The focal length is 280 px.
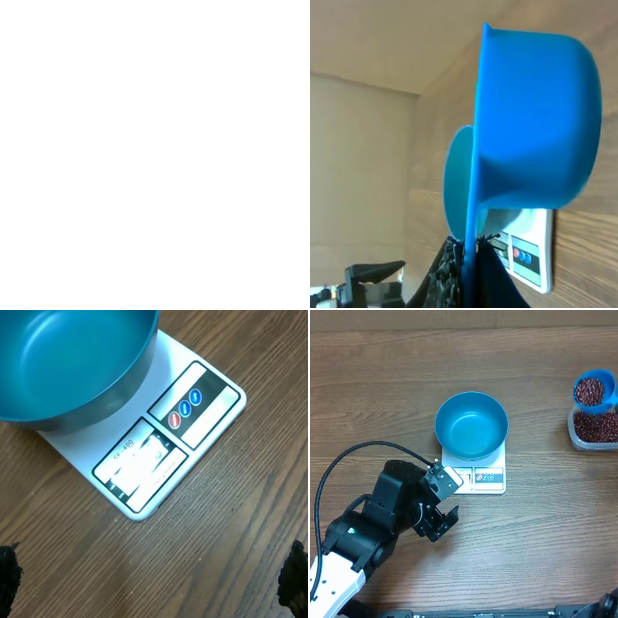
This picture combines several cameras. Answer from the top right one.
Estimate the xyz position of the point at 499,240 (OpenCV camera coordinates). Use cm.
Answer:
(5.8, 14.0, 44.7)

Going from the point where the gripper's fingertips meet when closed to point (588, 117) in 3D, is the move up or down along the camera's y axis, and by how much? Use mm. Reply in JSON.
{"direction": "up", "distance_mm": 47}

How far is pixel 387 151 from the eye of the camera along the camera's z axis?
1.10 meters

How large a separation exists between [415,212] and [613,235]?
2.726 feet

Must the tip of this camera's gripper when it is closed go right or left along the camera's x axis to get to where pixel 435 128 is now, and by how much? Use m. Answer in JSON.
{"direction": "left", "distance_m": 0.094}

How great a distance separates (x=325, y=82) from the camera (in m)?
0.97

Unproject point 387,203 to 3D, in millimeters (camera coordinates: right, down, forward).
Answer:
(-303, 199, 1118)

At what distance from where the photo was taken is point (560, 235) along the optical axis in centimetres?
35.3

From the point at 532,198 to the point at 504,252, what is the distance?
364 millimetres

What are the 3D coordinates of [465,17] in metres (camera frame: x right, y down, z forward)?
(0.005, -0.284, 0.574)

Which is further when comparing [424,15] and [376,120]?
[376,120]

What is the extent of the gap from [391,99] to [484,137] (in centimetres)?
105.1

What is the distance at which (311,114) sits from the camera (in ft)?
3.14

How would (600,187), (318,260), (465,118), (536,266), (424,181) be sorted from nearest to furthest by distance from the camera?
(600,187) < (536,266) < (465,118) < (424,181) < (318,260)

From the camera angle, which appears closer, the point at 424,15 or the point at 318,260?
the point at 424,15

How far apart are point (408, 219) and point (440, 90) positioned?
1.777 feet

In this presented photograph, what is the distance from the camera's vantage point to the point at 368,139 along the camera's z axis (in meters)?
1.05

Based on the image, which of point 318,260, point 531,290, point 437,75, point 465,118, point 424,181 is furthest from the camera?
point 318,260

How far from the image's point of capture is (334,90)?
0.98 m

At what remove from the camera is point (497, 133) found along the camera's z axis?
89 mm

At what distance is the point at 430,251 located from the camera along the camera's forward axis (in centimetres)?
81.7

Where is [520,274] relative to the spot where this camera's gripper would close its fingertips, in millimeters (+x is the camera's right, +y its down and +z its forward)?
(77, 140, 302)

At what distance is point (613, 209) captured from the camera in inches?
11.20

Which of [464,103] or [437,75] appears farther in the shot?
[437,75]

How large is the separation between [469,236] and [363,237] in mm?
1115

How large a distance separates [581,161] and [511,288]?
0.169ft

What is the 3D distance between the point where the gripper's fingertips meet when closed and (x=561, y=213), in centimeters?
28.9
